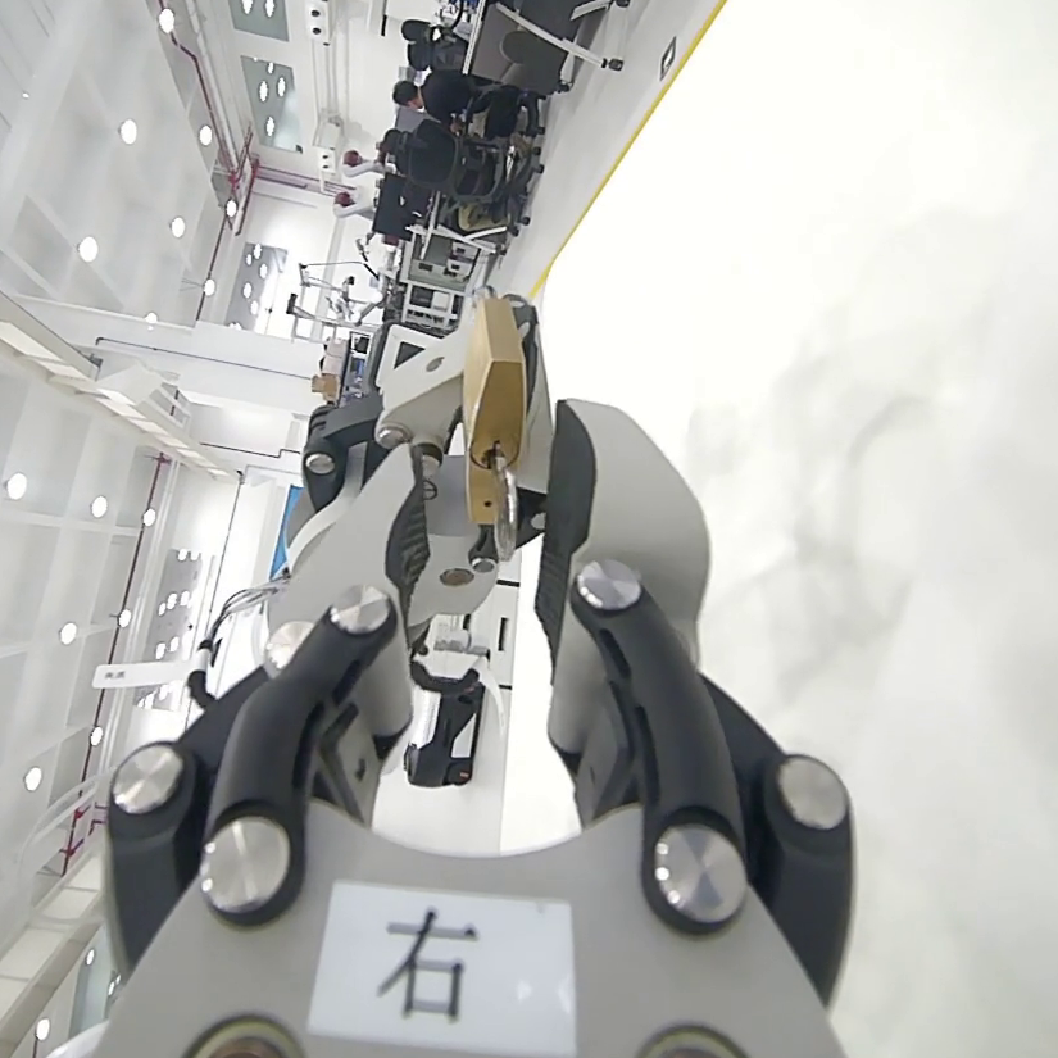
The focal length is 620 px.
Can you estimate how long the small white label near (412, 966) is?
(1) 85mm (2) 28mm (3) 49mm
2
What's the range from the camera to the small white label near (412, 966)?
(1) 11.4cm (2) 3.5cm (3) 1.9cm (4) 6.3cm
4
